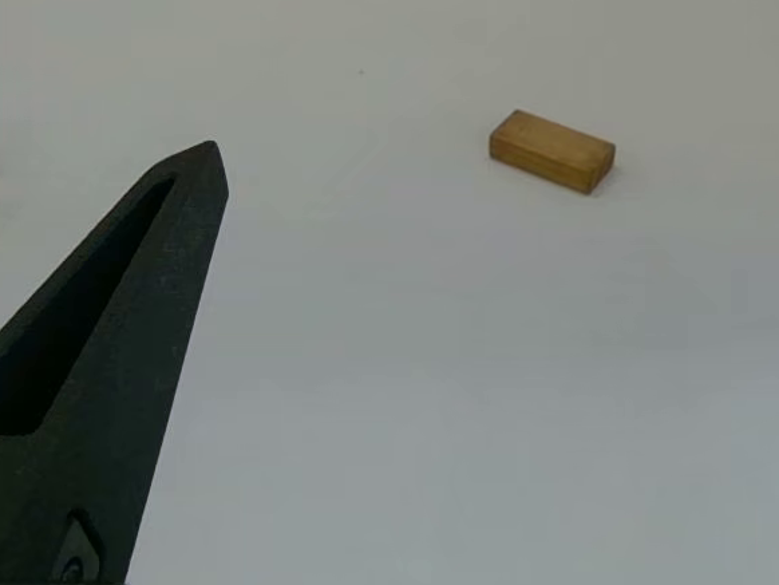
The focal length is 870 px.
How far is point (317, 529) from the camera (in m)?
0.290
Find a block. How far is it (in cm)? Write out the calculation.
Position in the image: (542, 147)
Endpoints: (496, 129), (607, 172)
Apparent size = √((607 - 496)² + (172 - 129)²) = 119 px
Physical size ≈ 6.2 cm
Depth = focal length × physical size / apparent size = 870 × 6.2 / 119 = 45.3 cm
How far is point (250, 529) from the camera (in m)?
0.291
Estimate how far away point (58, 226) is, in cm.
41.4
